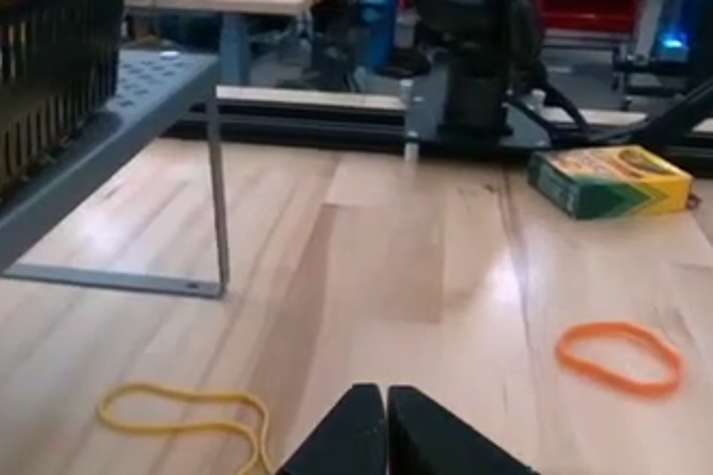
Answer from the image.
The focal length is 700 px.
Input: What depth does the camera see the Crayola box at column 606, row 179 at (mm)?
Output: 509 mm
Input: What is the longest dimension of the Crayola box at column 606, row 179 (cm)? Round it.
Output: 11 cm
